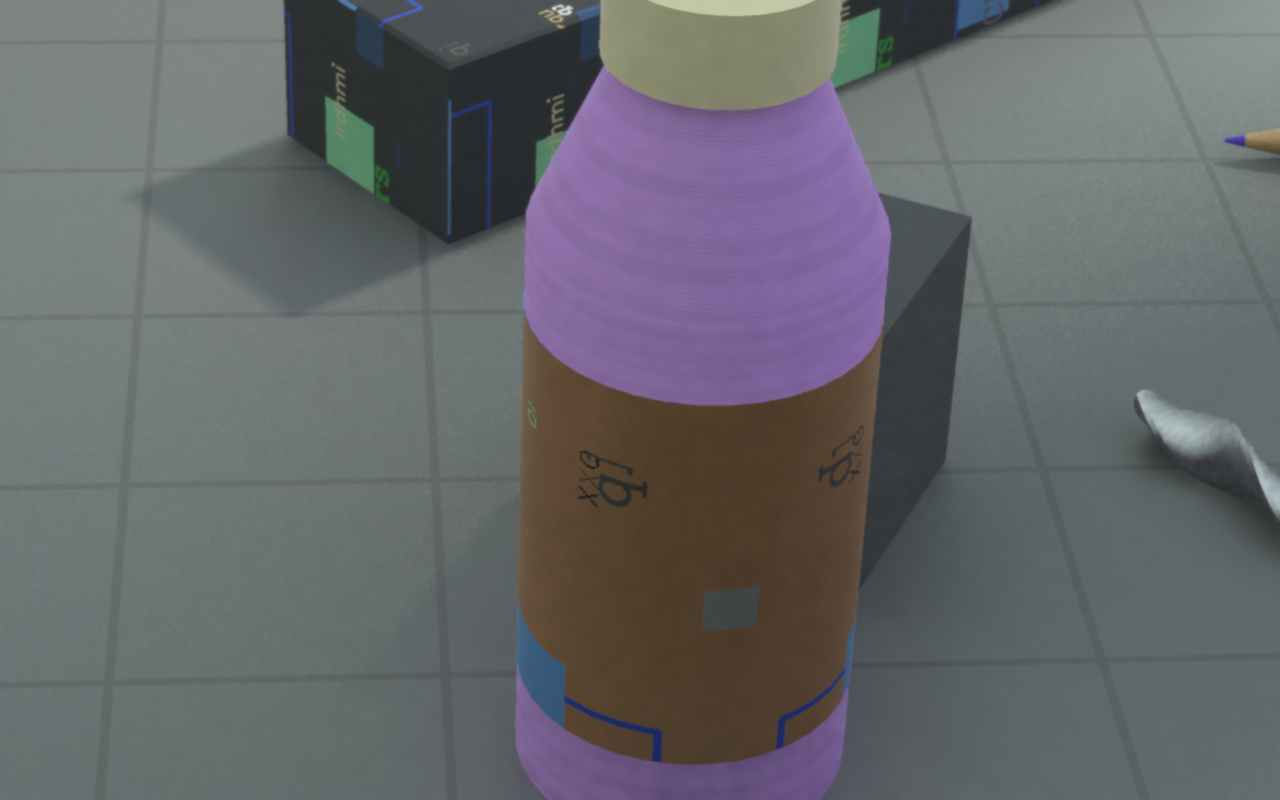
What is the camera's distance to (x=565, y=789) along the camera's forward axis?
1.526ft

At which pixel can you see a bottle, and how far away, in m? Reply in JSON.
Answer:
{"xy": [697, 412], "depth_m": 0.421}

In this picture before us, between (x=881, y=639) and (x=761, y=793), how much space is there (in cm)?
5.0

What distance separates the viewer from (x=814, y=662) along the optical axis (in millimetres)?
453

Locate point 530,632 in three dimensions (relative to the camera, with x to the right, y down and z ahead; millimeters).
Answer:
(-15, 32, 459)

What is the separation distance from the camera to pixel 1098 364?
1.861 ft

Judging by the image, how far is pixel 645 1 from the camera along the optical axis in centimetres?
40.2

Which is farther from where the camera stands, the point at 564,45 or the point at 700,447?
the point at 564,45

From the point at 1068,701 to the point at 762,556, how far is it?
7.7 centimetres

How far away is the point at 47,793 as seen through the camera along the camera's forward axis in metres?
0.467

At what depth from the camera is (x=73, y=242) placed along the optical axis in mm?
588

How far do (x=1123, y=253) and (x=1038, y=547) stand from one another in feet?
0.304

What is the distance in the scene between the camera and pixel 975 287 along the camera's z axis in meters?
0.586

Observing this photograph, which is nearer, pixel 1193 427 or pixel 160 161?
pixel 1193 427

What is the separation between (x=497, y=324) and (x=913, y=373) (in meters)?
0.092

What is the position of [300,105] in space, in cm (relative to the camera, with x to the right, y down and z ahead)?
(-6.3, -5.4, 61.2)

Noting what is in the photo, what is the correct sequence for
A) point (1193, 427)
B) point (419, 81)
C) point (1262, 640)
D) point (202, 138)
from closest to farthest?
point (1262, 640), point (1193, 427), point (419, 81), point (202, 138)

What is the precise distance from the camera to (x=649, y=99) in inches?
16.18
